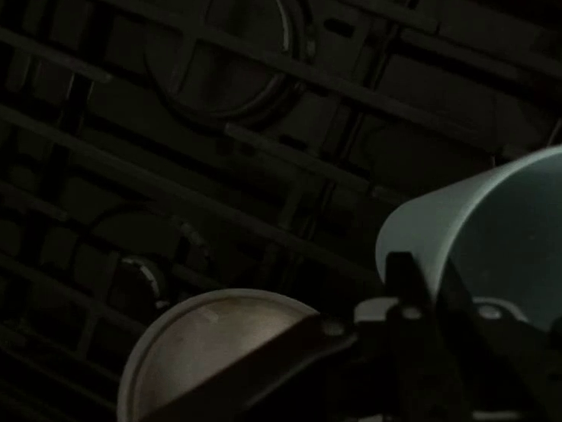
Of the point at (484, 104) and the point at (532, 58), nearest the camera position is the point at (532, 58).
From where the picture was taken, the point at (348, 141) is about 0.378 metres away.
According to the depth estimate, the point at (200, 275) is 0.410 metres from the camera.
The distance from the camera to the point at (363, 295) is 0.380 metres.
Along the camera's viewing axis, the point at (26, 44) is 0.445 metres out.
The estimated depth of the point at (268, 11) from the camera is 0.395 metres.
